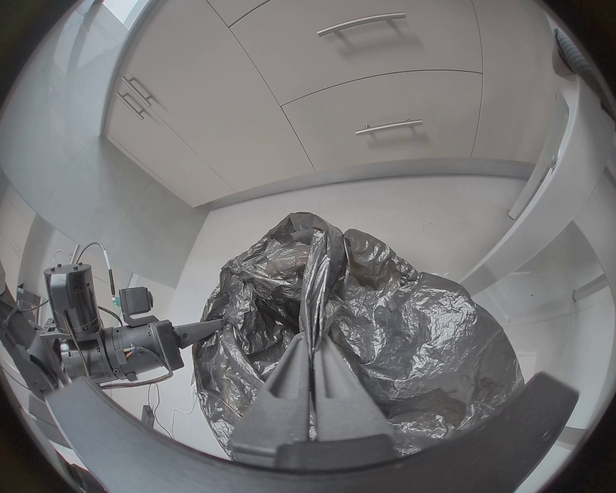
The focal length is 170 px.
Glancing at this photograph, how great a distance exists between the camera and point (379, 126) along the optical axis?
306 millimetres

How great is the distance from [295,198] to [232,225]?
0.35 metres

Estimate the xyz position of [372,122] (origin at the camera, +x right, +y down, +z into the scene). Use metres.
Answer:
(0.151, -0.288, 0.316)

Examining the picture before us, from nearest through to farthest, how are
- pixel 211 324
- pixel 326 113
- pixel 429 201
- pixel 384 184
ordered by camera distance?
pixel 211 324 < pixel 326 113 < pixel 429 201 < pixel 384 184

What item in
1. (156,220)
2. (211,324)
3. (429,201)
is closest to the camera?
(211,324)

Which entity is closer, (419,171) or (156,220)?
(419,171)

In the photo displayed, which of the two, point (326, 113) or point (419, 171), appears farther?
point (419, 171)

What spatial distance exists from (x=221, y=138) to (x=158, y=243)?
2.128ft

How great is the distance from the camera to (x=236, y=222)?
0.77 m

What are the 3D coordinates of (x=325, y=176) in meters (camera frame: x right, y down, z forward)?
(0.064, -0.255, 0.578)

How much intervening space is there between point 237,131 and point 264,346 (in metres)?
0.52

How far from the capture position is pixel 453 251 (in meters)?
0.33

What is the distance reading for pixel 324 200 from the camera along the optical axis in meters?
0.58

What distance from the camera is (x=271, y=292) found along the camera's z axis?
0.19 m

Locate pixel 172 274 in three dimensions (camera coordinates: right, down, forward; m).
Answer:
(-0.736, 0.150, 0.749)

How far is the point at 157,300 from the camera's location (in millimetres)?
658

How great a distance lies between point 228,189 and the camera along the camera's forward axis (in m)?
0.65

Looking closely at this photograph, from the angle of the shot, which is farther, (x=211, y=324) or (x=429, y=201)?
(x=429, y=201)

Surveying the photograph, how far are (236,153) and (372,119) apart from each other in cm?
41.3

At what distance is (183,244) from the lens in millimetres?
816

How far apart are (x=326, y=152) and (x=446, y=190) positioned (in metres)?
0.38

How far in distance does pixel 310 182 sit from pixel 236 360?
607 mm

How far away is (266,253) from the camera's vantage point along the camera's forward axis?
203mm
